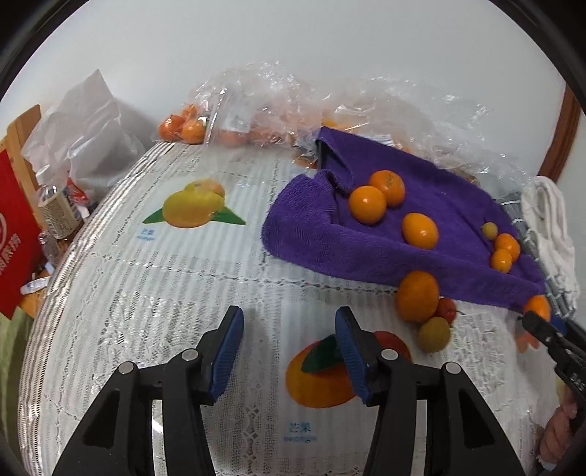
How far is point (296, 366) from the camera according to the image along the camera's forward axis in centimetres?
11.3

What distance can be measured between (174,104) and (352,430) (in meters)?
0.508

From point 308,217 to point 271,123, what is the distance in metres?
0.174

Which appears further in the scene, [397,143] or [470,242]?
[397,143]

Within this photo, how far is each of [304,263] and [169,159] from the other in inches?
8.30

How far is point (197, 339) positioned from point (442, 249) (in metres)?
0.228

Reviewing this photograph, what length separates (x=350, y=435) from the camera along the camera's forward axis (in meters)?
0.089

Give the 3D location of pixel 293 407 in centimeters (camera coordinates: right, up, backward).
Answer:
(0.2, -7.9, -9.7)

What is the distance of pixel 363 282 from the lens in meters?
0.157

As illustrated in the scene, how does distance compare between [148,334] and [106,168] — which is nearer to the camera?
[148,334]

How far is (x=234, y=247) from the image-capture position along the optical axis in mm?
159

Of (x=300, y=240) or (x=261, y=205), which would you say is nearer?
(x=300, y=240)

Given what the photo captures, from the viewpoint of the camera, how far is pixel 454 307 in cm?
13.2

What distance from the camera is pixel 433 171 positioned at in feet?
0.889

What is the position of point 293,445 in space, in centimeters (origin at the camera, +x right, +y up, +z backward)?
(0.2, -9.5, -8.3)

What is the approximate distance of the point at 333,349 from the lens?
0.400 feet

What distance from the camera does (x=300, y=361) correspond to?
0.377 feet
